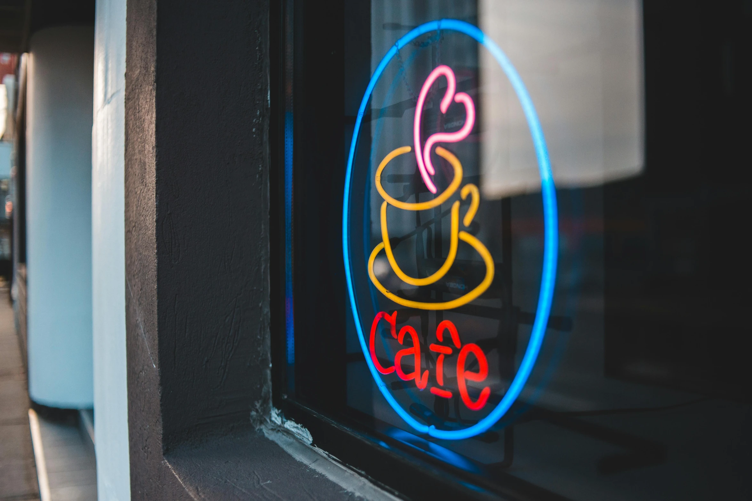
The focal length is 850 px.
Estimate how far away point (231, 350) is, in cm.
206.6
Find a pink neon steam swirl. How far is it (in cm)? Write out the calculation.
Location: (440, 135)
Edges: (426, 186), (450, 69)
Size in the image = √((450 − 426)² + (186 − 69)²) = 119 px
Physical size ≈ 22.8 cm
Depth = focal length × physical size / size in the image = 850 × 22.8 / 119 = 162.9 cm
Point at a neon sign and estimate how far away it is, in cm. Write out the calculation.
Location: (456, 236)
Edges: (444, 437), (450, 19)
Size in the image = √((450 − 444)² + (437 − 19)²) = 418 px
Physical size ≈ 78.8 cm
Depth = focal length × physical size / size in the image = 850 × 78.8 / 418 = 160.2 cm
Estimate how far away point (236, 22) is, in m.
2.069
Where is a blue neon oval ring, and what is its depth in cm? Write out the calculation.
Location: (547, 220)
Edges: (462, 22), (477, 433)
Size in the image = √((477 − 462)² + (433 − 22)²) = 411 px
Physical size ≈ 70.2 cm
Depth = focal length × physical size / size in the image = 850 × 70.2 / 411 = 145.2 cm
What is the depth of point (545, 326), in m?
1.400
